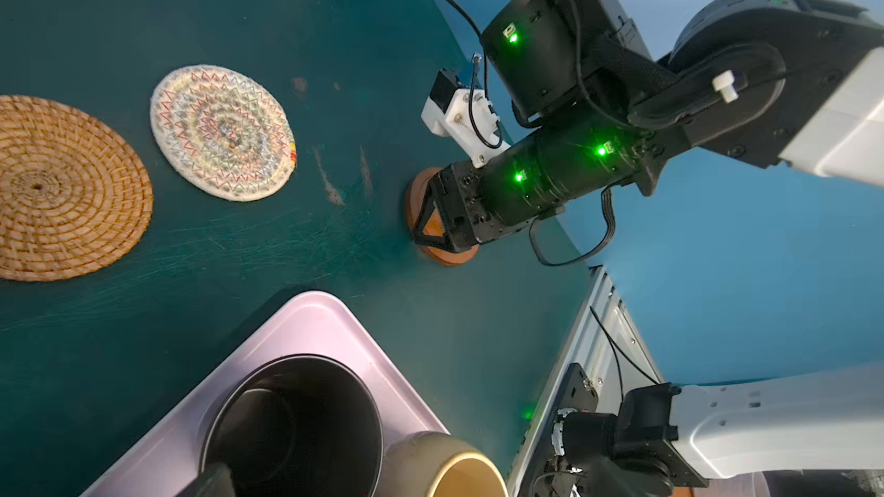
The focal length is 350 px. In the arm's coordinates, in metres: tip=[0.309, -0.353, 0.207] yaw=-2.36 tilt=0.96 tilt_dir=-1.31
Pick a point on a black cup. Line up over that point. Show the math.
Black cup: pixel (295, 431)
Where the gripper would land: (243, 433)
Error right in the image ≈ 0.034 m
Error up in the image ≈ 0.000 m
Image right, in the arm's axes = (cos(yaw), sin(yaw)) = (cos(-2.36), sin(-2.36)) = (-0.710, -0.704)
Image up, in the arm's axes = (-sin(yaw), cos(yaw)) = (0.704, -0.710)
Move = error right × image right + error up × image up = 0.034 × (-0.710, -0.704) + 0.000 × (0.704, -0.710) = (-0.024, -0.024) m
Target = tip + move = (0.309, -0.353) + (-0.024, -0.024) = (0.285, -0.377) m
Distance to move = √((-0.024)² + (-0.024)²) = 0.034 m
Lined up before the move (within 0.02 m)? 0.034 ≥ 0.02, so no
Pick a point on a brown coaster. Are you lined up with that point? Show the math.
Brown coaster: pixel (33, 197)
Where the gripper would land: (243, 433)
Error right in the image ≈ -0.130 m
Error up in the image ≈ 0.123 m
Image right, in the arm's axes = (cos(yaw), sin(yaw)) = (cos(-2.36), sin(-2.36)) = (-0.710, -0.704)
Image up, in the arm's axes = (-sin(yaw), cos(yaw)) = (0.704, -0.710)
Move = error right × image right + error up × image up = -0.130 × (-0.710, -0.704) + 0.123 × (0.704, -0.710) = (0.179, 0.004) m
Target = tip + move = (0.309, -0.353) + (0.179, 0.004) = (0.488, -0.349) m
Distance to move = √(0.179² + 0.004²) = 0.179 m
Lined up (within 0.02 m)? 0.179 ≥ 0.02, so no
